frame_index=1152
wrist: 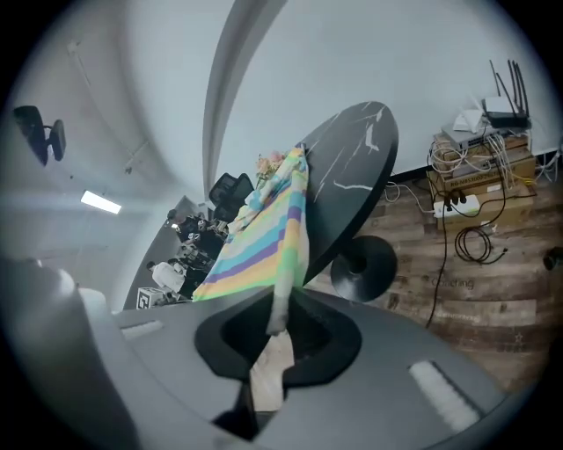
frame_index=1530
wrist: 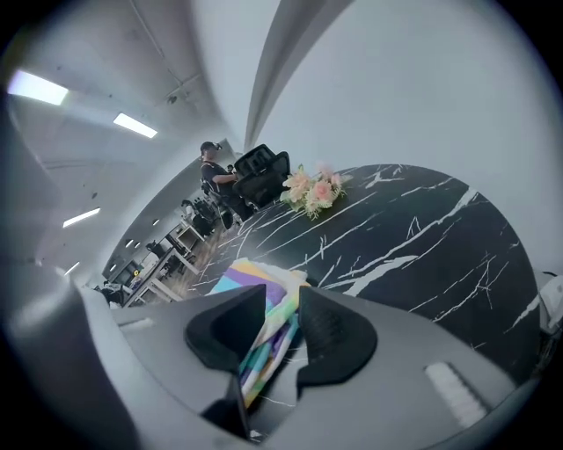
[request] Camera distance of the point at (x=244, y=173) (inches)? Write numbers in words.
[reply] Thirty-eight inches.
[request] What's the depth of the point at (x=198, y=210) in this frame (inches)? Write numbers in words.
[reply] One hundred seventy-two inches.
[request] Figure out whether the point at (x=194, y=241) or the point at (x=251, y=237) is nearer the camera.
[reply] The point at (x=251, y=237).
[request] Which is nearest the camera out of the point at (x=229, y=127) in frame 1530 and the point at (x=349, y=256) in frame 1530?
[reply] The point at (x=349, y=256) in frame 1530.
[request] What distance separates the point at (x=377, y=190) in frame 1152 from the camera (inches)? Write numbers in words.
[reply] Five inches.
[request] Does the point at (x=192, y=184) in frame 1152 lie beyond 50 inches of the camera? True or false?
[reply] True.
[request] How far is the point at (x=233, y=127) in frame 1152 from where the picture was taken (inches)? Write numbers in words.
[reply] Forty-two inches.
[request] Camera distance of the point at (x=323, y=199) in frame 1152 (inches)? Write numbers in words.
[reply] Six inches.
